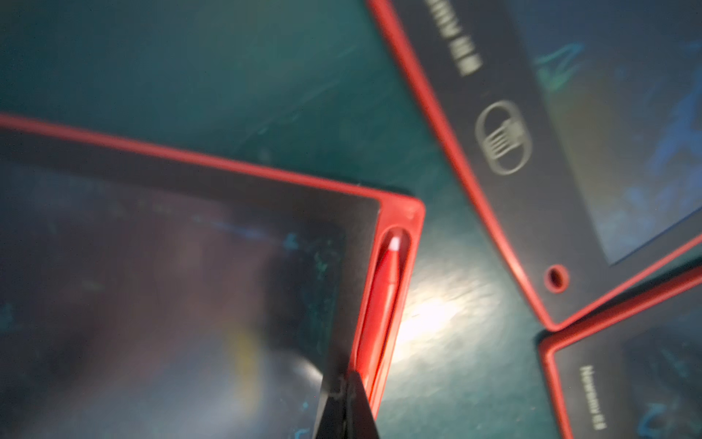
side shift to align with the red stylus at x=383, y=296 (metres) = right 0.013
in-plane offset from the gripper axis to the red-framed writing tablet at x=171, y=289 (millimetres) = left 60, up 35
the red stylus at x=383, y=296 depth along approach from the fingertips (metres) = 0.006
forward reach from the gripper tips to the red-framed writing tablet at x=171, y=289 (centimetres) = 0.6
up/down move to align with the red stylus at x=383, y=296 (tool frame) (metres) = up 0.032
